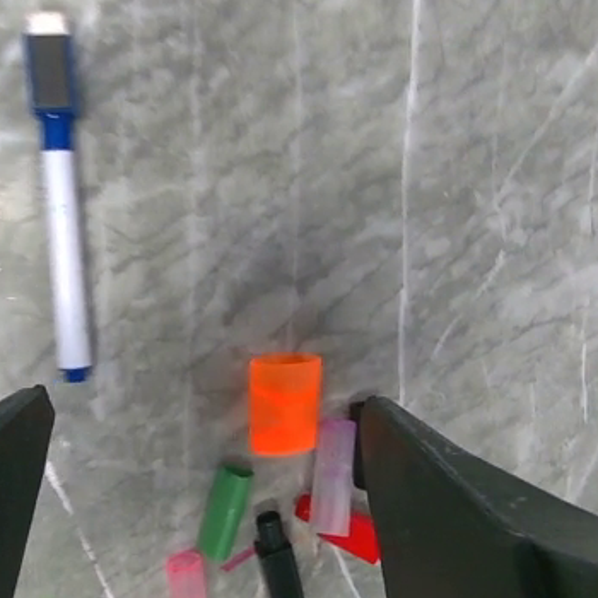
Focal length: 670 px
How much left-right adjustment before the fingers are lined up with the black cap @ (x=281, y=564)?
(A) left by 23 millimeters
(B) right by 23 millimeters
(B)
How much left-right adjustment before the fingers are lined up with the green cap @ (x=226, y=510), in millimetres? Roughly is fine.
right by 4 millimeters
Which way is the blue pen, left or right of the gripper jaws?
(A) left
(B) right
(A)
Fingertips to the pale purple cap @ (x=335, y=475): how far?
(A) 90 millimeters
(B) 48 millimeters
(A)
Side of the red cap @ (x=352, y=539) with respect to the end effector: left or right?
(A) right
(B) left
(A)
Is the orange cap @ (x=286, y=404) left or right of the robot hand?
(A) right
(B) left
(A)
